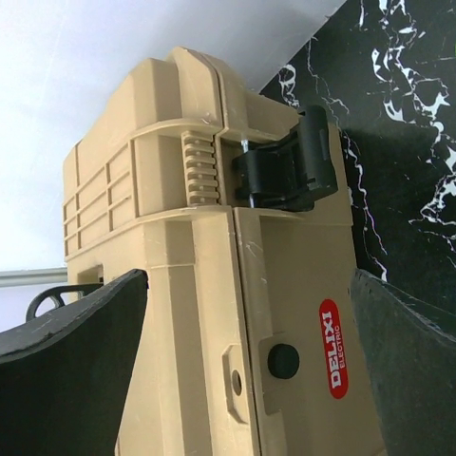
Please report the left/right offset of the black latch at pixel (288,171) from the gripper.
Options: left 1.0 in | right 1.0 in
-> right 1.0 in
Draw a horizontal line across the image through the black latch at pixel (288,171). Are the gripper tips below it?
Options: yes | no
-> yes
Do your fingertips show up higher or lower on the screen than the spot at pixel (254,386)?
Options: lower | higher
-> higher
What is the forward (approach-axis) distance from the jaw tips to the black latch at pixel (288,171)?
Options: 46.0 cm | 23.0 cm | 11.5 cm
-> 11.5 cm
